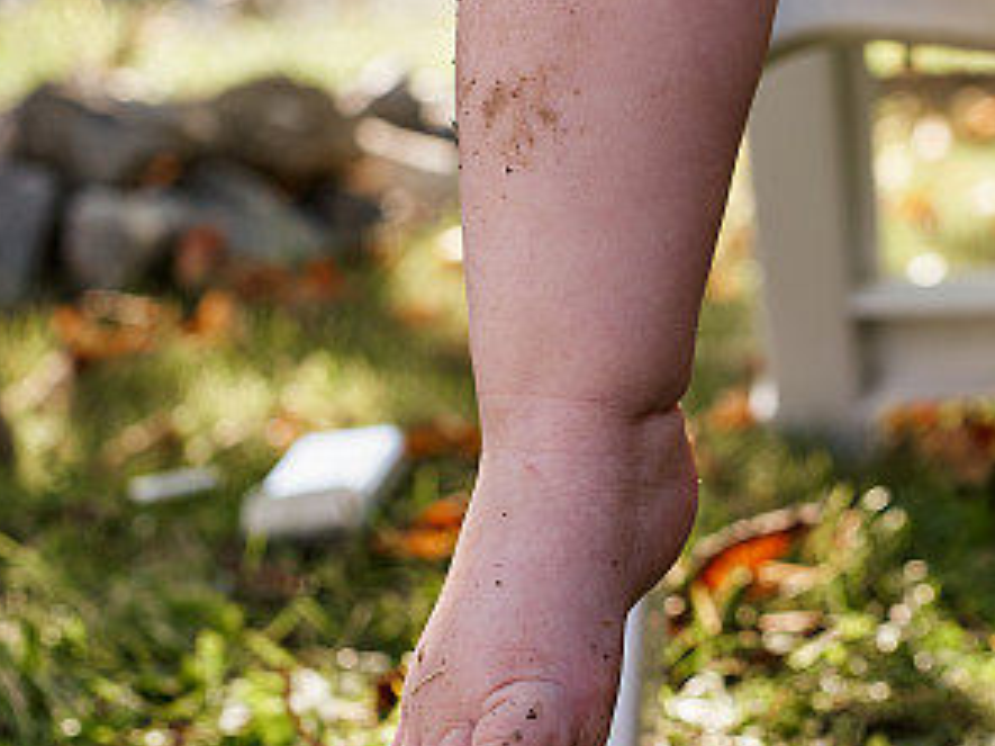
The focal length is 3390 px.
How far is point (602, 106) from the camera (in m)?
1.90
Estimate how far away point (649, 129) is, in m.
1.90
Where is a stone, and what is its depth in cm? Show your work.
Pixel: (96, 136)
Endpoints: (15, 126), (187, 150)
Span in the image = √((187 - 15)² + (150 - 126)²) = 174 px
Physical span ≈ 23.0 cm
Depth = focal length × physical span / span in the image = 3390 × 23.0 / 174 = 448.1 cm
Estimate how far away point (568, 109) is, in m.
1.90
